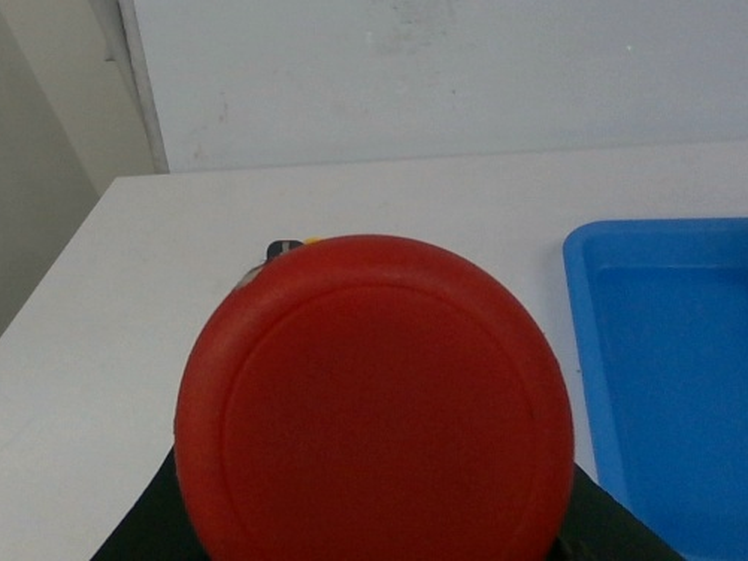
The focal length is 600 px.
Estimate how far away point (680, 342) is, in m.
0.405
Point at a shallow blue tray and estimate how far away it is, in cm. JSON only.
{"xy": [668, 367], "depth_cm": 39.3}
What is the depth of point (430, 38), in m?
0.626
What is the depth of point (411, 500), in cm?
6.2
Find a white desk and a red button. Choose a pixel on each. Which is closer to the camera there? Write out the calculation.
White desk: pixel (167, 293), depth ≈ 58.2 cm
Red button: pixel (375, 397), depth ≈ 6.2 cm
Comparison: 6.2 < 58.2
Answer: red button
